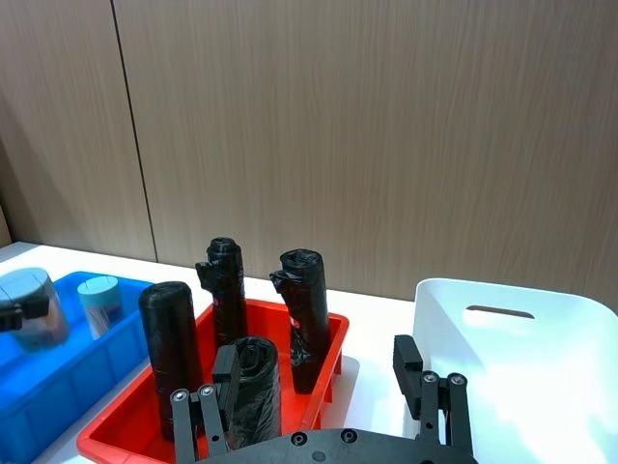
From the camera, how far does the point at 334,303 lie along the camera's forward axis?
62.7cm

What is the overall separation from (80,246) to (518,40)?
86.4 cm

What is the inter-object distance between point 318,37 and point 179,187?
0.349 m

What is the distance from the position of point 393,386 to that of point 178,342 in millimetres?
262

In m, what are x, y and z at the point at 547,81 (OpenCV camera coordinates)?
(0.301, -0.189, 0.471)

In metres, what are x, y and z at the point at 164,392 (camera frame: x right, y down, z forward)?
(-0.133, 0.150, 0.353)

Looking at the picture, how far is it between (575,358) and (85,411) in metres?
0.543

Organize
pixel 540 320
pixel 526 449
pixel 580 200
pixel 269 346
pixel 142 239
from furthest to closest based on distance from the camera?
pixel 142 239 → pixel 580 200 → pixel 540 320 → pixel 526 449 → pixel 269 346

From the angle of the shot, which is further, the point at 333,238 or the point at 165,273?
the point at 165,273

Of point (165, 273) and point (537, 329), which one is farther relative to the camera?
point (165, 273)

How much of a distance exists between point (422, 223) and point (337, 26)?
1.009 ft

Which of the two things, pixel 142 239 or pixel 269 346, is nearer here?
pixel 269 346

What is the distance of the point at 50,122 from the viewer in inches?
28.00

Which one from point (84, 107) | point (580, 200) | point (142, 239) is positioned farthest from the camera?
point (142, 239)

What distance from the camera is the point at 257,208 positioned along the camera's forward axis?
65.4cm

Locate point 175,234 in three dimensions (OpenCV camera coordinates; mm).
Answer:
(-251, 4, 724)

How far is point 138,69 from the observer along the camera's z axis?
624 millimetres

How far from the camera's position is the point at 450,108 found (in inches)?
20.25

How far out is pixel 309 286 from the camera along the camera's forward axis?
389 mm

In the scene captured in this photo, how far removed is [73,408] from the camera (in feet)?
1.284

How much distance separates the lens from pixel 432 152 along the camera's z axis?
541 mm

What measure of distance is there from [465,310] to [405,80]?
314 millimetres

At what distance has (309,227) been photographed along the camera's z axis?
63.8 cm
